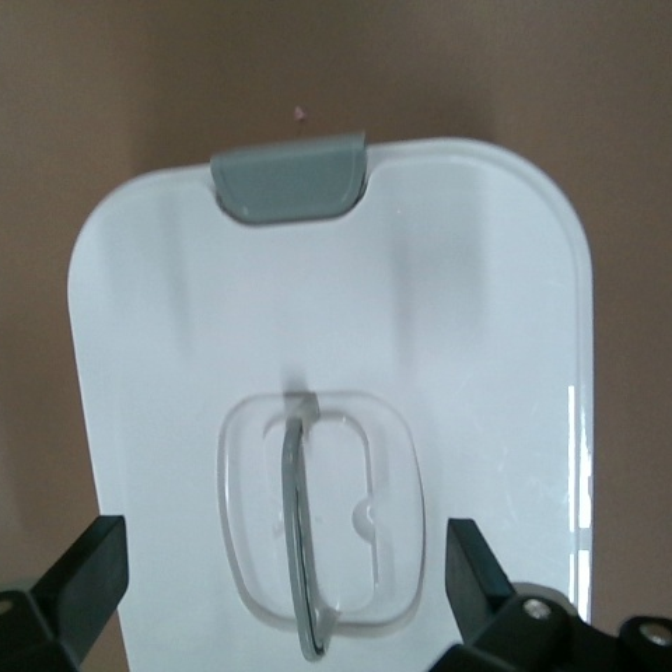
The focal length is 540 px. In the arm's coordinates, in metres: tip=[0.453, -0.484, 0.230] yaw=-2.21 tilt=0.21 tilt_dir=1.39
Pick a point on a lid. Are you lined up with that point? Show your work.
Lid: at (314, 391)
Where the gripper would land: (333, 444)
Error right in the picture: about -0.007 m
Error up in the picture: about 0.026 m
Picture right, in the arm's axes = (cos(yaw), sin(yaw)) = (cos(-2.21), sin(-2.21)) = (-0.597, -0.803)
Picture up, in the arm's axes = (-sin(yaw), cos(yaw)) = (0.803, -0.597)
Move = error right * picture right + error up * picture up = -0.007 * (-0.597, -0.803) + 0.026 * (0.803, -0.597) = (0.025, -0.010) m
New position = tip + move = (0.453, -0.484) + (0.025, -0.010) = (0.478, -0.494) m
Length of the move = sqrt(0.025^2 + (-0.010)^2) = 0.027 m
Lined up (within 0.02 m)? 0.027 >= 0.02, so no
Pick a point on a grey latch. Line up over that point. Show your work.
Grey latch: at (298, 181)
Where the gripper would land: (333, 444)
Error right in the picture: about -0.010 m
Error up in the picture: about 0.116 m
Picture right, in the arm's axes = (cos(yaw), sin(yaw)) = (cos(-2.21), sin(-2.21)) = (-0.597, -0.803)
Picture up, in the arm's axes = (-sin(yaw), cos(yaw)) = (0.803, -0.597)
Move = error right * picture right + error up * picture up = -0.010 * (-0.597, -0.803) + 0.116 * (0.803, -0.597) = (0.099, -0.061) m
New position = tip + move = (0.453, -0.484) + (0.099, -0.061) = (0.552, -0.545) m
Length of the move = sqrt(0.099^2 + (-0.061)^2) = 0.116 m
Lined up to begin with (within 0.02 m)? 0.116 >= 0.02, so no
